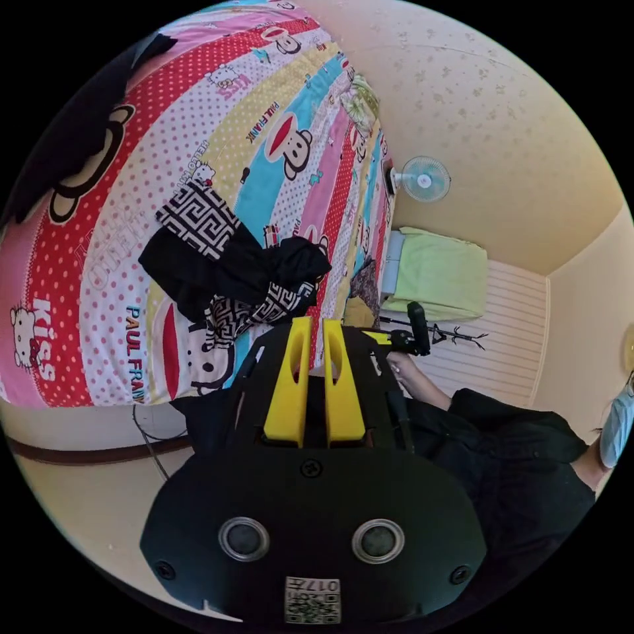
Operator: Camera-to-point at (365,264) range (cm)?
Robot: 85.3
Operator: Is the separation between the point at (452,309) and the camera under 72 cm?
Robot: nope
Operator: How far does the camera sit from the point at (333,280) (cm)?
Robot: 63.1
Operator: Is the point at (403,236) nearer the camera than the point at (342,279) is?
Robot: nope
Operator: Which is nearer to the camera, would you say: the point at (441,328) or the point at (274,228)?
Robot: point at (274,228)
